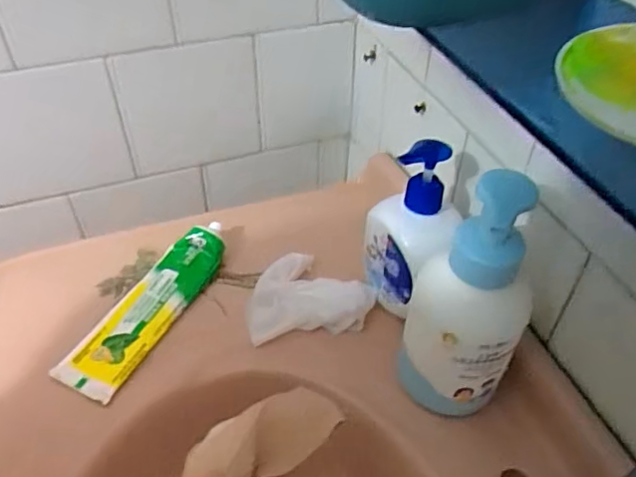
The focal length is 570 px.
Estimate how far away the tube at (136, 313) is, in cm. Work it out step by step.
Edges: (220, 223), (63, 385)
True size ≈ 20.0 cm
Size in the image = √((220 - 63)² + (385 - 223)²) = 226 px
Distance from the camera = focal length × true size / size in the image = 570 × 20.0 / 226 = 50.4 cm
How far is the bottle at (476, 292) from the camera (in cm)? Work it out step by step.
Edges: (504, 168), (445, 415)
True size ≈ 18.0 cm
Size in the image = √((504 - 445)² + (415 - 168)²) = 254 px
Distance from the camera = focal length × true size / size in the image = 570 × 18.0 / 254 = 40.4 cm
